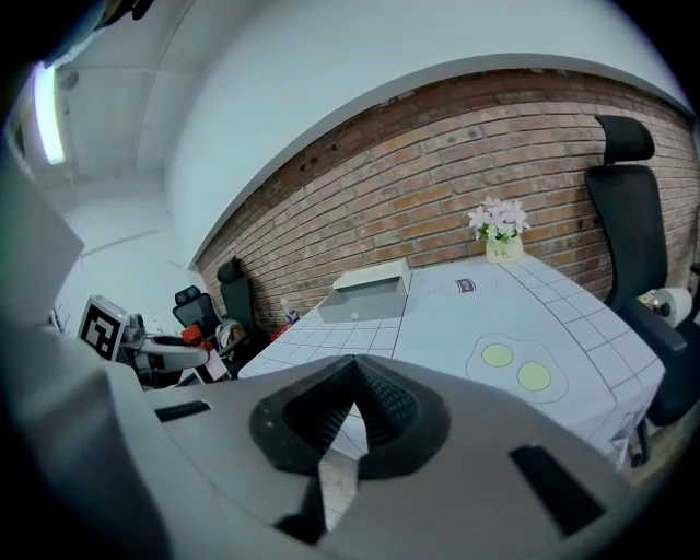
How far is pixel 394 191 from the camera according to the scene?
0.605m

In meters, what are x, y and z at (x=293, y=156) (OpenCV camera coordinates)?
(-0.306, -0.617, 0.719)

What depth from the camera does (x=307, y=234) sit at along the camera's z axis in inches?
33.41

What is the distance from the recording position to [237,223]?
3.574 ft

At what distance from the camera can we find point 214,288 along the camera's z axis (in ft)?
5.754

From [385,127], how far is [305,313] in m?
1.107

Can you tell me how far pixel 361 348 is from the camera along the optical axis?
327 mm

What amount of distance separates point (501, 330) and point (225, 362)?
5.286 feet

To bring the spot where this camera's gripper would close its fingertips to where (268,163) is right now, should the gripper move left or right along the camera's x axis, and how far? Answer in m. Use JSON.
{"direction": "left", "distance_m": 0.391}

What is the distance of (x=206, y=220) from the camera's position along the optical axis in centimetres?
106.1

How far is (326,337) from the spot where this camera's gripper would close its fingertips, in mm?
332

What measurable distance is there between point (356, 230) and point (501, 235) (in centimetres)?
55.2

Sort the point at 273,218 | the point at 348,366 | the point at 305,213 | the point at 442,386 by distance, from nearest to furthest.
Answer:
the point at 442,386 < the point at 348,366 < the point at 305,213 < the point at 273,218

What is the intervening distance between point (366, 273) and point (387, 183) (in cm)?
37.4

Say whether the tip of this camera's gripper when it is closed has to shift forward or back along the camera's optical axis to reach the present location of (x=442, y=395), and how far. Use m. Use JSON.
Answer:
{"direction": "back", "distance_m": 0.051}

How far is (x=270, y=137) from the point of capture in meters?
0.576

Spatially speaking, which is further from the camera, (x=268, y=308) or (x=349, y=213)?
(x=268, y=308)

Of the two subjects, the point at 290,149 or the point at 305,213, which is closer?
the point at 290,149

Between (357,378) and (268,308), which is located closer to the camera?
(357,378)

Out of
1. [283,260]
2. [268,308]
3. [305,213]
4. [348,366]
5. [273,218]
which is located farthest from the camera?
[268,308]

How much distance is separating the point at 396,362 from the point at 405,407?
32mm

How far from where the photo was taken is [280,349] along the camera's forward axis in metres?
0.420

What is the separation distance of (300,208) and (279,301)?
2.312ft

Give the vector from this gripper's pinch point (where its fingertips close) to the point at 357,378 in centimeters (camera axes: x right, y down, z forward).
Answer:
(1.0, 1.4, -0.9)

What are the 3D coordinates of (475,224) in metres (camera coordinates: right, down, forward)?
(0.361, -0.152, 0.412)

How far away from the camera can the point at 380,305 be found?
394 mm

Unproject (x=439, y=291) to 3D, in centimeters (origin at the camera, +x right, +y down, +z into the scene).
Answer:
(24.2, 4.3, 43.2)
